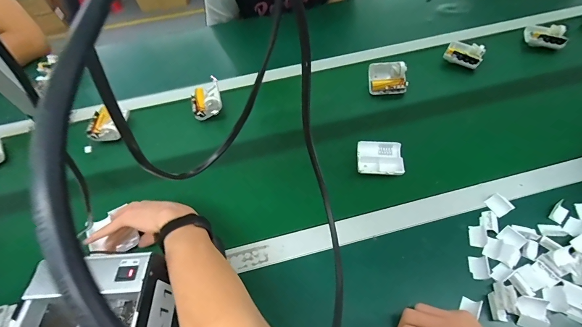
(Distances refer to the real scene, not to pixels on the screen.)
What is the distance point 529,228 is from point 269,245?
0.402m

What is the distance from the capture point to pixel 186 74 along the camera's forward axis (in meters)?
1.187

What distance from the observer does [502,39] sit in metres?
0.706

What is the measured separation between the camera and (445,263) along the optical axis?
414 mm

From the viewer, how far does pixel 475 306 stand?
376mm

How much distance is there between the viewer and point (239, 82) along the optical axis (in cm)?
67.1

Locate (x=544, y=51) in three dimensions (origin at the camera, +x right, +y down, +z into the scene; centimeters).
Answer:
(61.2, -26.9, 67.2)

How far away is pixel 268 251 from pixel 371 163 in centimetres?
23.9

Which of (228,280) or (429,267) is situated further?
(429,267)

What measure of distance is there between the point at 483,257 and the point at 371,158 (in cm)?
22.8

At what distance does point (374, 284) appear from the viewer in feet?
1.358

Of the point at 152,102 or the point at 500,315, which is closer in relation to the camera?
the point at 500,315

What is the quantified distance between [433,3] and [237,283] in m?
0.903

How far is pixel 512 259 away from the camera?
403mm

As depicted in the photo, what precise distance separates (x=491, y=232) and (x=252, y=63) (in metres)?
0.918

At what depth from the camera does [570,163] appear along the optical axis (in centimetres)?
48.1

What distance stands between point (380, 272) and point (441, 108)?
1.534 feet

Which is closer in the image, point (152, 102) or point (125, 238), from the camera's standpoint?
point (125, 238)

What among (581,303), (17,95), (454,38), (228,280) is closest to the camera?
(228,280)

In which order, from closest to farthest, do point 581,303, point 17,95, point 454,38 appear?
point 581,303 < point 17,95 < point 454,38

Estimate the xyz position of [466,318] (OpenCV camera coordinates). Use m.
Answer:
(0.212, 0.187, 0.338)

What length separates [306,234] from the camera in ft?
1.491

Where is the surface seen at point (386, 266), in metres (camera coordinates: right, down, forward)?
(0.143, 0.154, 0.424)
